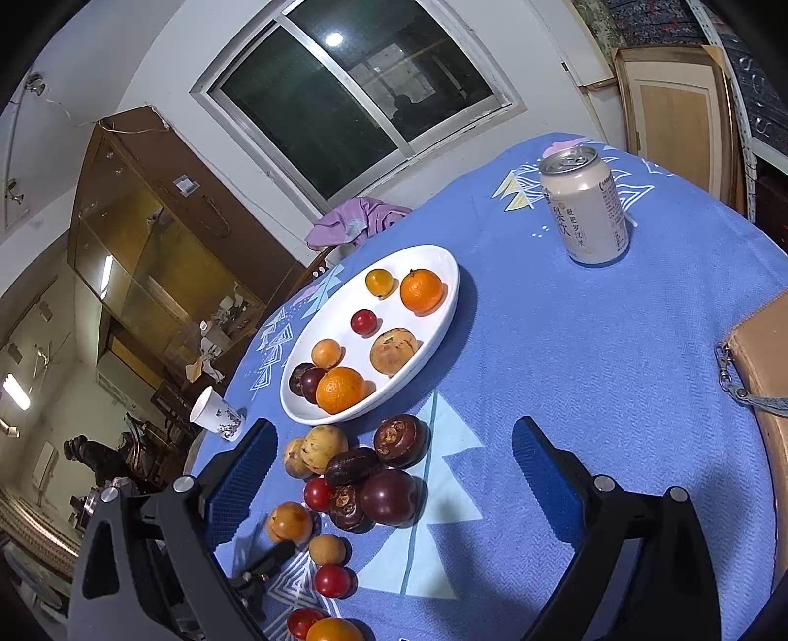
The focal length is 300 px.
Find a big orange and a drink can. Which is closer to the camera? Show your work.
Big orange: at (340, 388), depth ≈ 26.3 cm
Drink can: at (578, 185), depth ≈ 17.2 cm
Depths: 17.2 < 26.3
Closer: drink can
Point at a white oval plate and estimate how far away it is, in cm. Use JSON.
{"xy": [332, 319], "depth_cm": 44.3}
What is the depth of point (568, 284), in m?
0.229
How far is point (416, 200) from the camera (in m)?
1.339
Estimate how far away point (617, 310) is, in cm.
18.1
